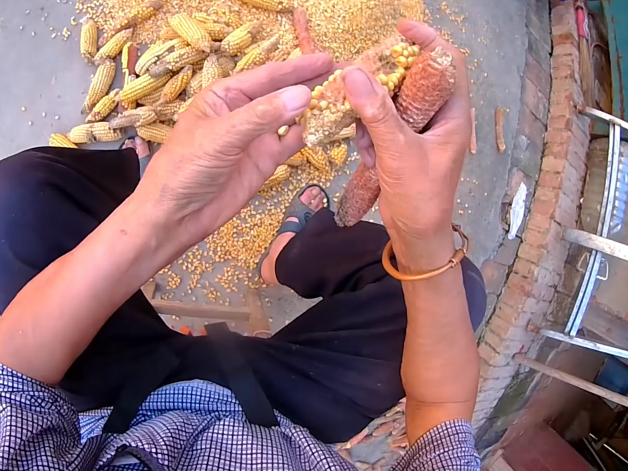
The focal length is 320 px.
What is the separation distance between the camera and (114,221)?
6.88 inches

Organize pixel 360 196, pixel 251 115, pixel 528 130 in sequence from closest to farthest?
pixel 251 115 → pixel 360 196 → pixel 528 130

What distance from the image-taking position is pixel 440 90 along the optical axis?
0.517 feet

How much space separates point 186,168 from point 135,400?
30.1 centimetres

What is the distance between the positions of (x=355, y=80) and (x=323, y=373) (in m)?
0.330

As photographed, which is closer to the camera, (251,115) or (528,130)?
(251,115)

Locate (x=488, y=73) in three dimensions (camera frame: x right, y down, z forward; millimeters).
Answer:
(562, -496, 797)

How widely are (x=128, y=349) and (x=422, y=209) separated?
328mm

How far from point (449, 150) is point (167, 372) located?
36.1 cm

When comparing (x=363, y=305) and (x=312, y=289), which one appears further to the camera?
(x=312, y=289)

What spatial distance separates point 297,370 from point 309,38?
0.601 metres

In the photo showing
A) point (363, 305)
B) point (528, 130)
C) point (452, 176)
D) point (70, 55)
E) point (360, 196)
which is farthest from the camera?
point (528, 130)

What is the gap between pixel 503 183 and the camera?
91.7 cm

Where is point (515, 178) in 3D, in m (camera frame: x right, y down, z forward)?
(0.704, -0.192, 0.935)

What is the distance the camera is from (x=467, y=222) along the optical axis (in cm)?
90.1

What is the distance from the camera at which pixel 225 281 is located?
731 mm

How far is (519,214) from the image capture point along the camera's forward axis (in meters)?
0.972

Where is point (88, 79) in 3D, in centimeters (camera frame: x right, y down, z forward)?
(-48.1, -34.6, 50.6)

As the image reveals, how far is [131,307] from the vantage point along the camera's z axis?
321 millimetres

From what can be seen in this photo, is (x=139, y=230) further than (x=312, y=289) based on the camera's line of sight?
No

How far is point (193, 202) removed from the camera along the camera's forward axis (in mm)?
174

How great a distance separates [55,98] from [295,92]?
0.689 meters

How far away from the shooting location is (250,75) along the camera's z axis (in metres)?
0.181
